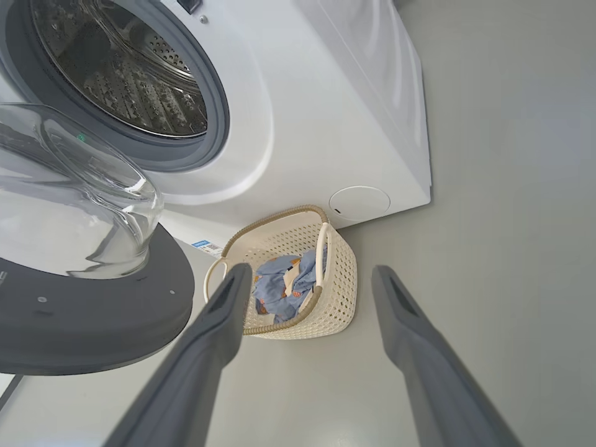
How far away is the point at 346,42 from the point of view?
0.363m

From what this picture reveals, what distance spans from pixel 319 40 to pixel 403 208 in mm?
320

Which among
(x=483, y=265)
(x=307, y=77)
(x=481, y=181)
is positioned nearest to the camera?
(x=307, y=77)

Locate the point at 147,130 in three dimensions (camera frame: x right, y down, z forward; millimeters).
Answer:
(-287, -177, 586)

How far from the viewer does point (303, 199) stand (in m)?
0.555

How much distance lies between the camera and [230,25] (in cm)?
32.1

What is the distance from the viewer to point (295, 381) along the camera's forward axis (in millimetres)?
544

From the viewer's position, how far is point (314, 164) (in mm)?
469

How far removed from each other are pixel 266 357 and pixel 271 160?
390 millimetres

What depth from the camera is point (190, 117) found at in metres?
0.606

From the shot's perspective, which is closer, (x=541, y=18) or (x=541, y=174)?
(x=541, y=174)

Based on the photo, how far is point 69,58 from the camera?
1.690 feet

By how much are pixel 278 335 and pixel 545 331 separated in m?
0.356

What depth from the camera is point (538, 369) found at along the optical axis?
1.116 feet

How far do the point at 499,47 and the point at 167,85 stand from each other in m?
0.686

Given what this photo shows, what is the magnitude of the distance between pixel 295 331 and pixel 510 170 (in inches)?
16.44

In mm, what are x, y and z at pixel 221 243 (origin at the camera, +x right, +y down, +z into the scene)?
(-189, 50, 770)

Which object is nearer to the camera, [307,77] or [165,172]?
[307,77]

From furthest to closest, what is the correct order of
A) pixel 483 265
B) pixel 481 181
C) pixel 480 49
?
pixel 480 49 > pixel 481 181 > pixel 483 265

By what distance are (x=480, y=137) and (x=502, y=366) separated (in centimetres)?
38.0

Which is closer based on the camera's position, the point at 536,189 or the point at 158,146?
the point at 536,189

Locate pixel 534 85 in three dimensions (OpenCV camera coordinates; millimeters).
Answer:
(413, -241, 521)

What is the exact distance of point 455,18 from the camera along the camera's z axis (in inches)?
29.48
